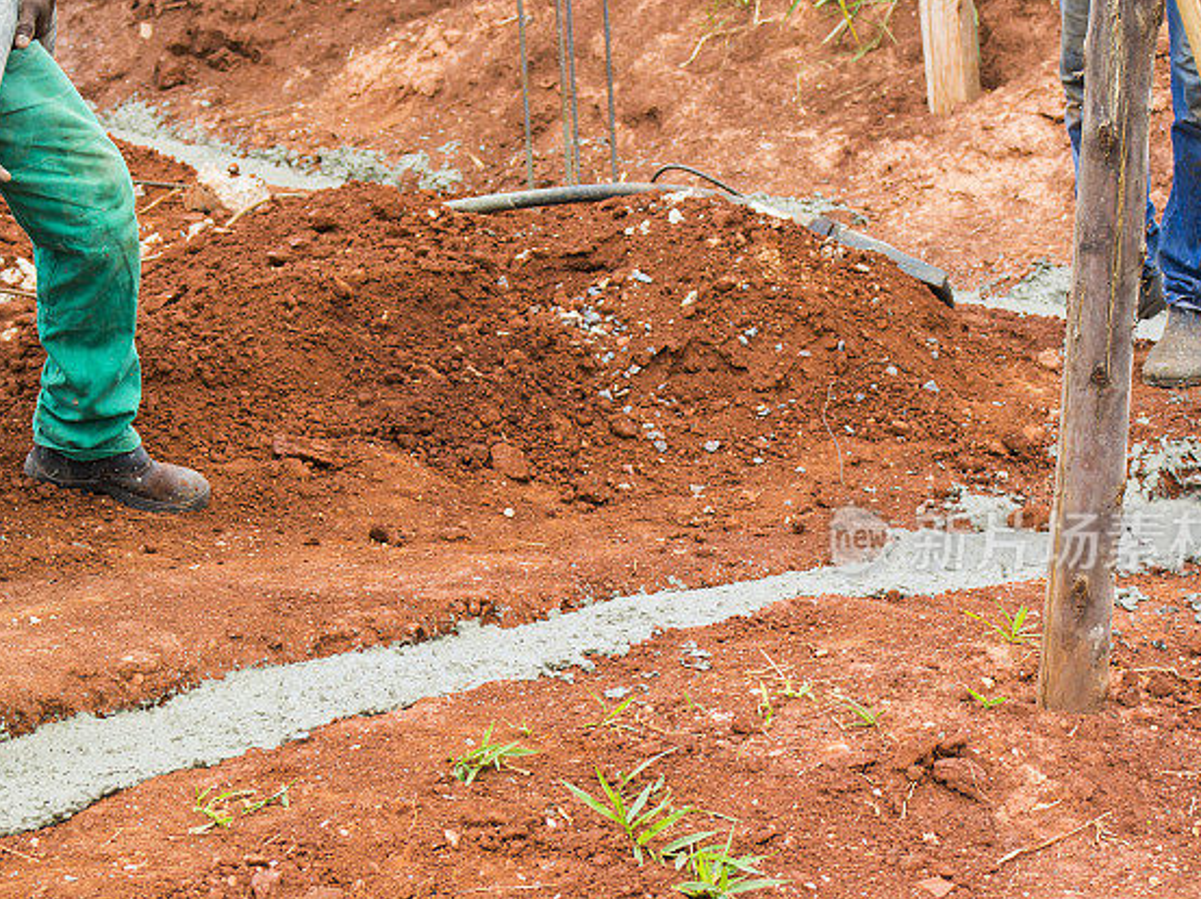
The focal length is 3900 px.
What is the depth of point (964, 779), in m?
5.83
